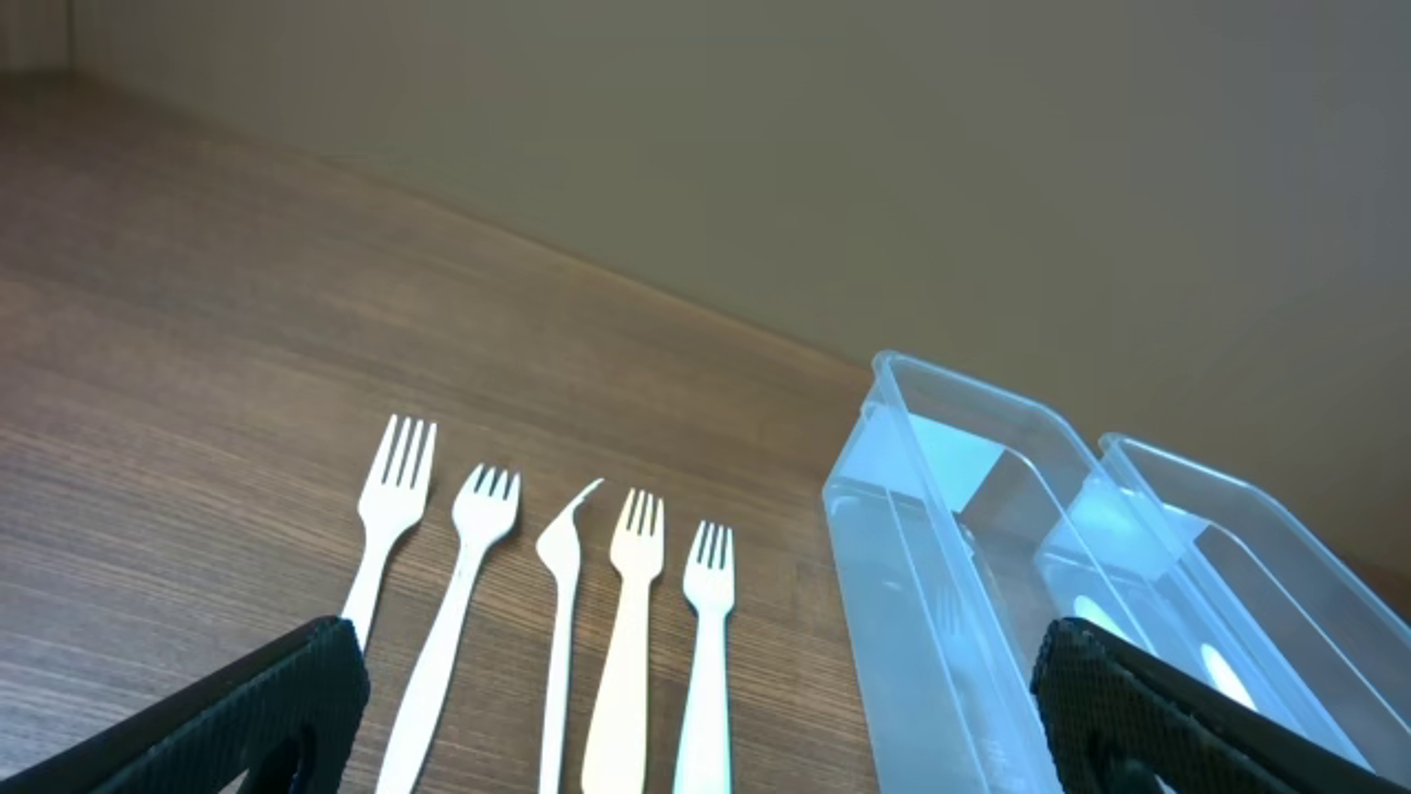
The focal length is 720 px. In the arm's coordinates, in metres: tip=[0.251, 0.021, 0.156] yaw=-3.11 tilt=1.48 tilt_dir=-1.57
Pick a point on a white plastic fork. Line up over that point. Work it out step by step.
White plastic fork: at (393, 492)
Going straight down, the gripper lands: below the picture
Error right in the picture ≈ -0.086 m
Error up in the picture ≈ 0.189 m
Picture right, in the arm's axes = (cos(yaw), sin(yaw)) = (cos(-3.11), sin(-3.11)) = (-1.000, -0.032)
Picture up, in the arm's axes = (-sin(yaw), cos(yaw)) = (0.032, -1.000)
Move = error right * picture right + error up * picture up = -0.086 * (-1.000, -0.032) + 0.189 * (0.032, -1.000) = (0.092, -0.186) m
New position = tip + move = (0.251, 0.021) + (0.092, -0.186) = (0.343, -0.165) m
Length of the move = sqrt(0.092^2 + (-0.186)^2) = 0.208 m
Lined up already (within 0.02 m)? 0.208 >= 0.02, so no
